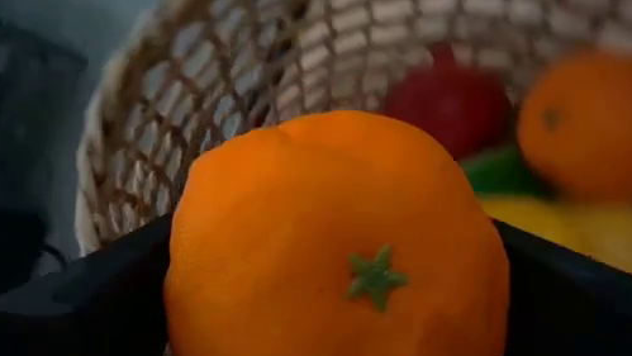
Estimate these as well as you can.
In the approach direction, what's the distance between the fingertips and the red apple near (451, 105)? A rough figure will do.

The gripper's remaining advance to be level with the red apple near (451, 105) is 0.15 meters.

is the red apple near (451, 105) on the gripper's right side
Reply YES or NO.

YES

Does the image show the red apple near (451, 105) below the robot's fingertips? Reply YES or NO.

NO.

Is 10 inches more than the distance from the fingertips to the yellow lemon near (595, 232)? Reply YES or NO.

YES

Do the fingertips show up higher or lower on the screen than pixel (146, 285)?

The fingertips are higher in the photo.

